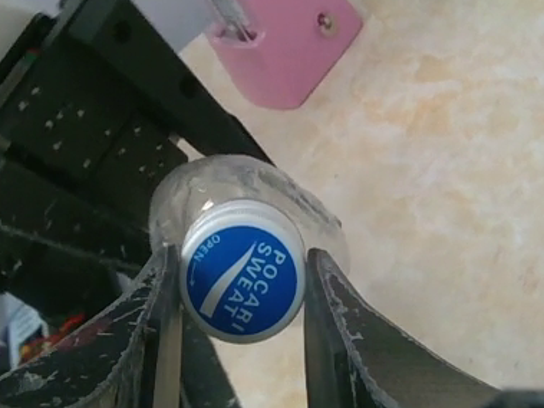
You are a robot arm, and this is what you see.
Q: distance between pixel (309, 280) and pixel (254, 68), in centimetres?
Estimated: 40.7cm.
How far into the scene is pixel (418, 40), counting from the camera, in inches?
It's roughly 19.0in from the lens.
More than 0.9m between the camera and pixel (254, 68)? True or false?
False.
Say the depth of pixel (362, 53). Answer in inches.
20.3in.
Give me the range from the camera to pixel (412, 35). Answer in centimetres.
Pixel (412, 35) sits about 49.1cm away.
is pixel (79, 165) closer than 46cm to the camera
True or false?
True.
